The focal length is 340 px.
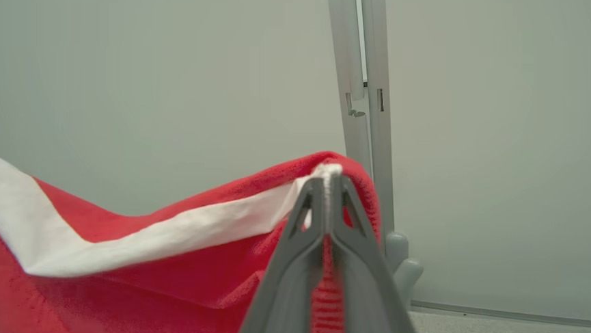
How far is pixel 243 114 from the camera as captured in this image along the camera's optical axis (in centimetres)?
55.6

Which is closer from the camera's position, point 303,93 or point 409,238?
point 303,93

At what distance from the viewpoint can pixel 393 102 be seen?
1.588 ft

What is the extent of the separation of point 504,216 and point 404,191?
15.4 centimetres

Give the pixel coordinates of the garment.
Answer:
(117,312)

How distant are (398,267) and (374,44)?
15.08 inches

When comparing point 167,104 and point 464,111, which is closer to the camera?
point 464,111

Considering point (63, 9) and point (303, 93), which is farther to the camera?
point (63, 9)

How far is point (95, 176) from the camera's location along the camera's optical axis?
723 millimetres

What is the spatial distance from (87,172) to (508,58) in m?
0.79

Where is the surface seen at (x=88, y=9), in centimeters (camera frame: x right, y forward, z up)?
(-34.4, 56.4, 26.2)

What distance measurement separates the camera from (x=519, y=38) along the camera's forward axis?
0.40 m

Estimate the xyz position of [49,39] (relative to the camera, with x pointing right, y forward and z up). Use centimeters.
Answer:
(-44.3, 61.4, 22.9)

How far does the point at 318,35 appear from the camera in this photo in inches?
18.53

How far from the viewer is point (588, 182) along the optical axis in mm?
439

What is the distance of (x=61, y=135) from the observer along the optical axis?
0.70 meters

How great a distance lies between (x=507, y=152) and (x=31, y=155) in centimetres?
93.4

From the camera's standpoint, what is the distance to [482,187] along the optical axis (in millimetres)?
491

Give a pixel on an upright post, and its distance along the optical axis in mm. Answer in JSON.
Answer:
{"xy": [366, 17], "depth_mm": 448}
